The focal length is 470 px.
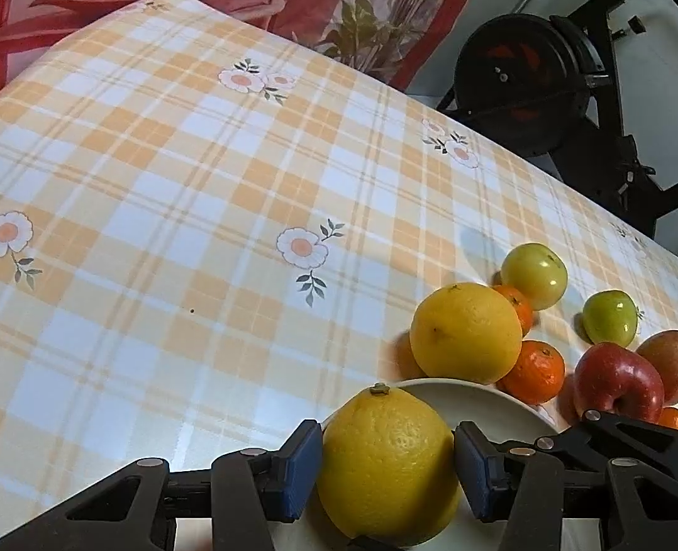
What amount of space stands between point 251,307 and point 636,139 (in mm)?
1525

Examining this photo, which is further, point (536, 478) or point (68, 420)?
point (68, 420)

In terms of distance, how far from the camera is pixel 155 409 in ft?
0.598

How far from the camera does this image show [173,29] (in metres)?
0.376

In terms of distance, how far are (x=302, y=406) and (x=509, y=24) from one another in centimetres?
145.2

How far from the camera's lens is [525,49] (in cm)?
123.4

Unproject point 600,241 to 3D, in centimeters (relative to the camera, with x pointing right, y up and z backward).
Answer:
(28.1, 4.3, -45.5)

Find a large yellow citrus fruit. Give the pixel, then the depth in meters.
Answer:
(387,467), 0.135 meters

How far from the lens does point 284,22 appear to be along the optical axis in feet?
2.162

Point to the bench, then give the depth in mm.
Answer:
(144, 246), 229 mm

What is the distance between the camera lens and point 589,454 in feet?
0.504

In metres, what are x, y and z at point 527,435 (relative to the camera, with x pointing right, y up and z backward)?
(0.099, -0.084, -0.224)

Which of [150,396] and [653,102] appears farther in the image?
[653,102]

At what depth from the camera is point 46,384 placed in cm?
16.7

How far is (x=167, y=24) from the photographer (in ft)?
1.243

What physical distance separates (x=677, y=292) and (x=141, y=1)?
70.5 centimetres

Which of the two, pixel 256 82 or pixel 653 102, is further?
pixel 653 102

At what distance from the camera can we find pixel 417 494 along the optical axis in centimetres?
13.3

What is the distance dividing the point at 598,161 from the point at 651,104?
0.360 metres
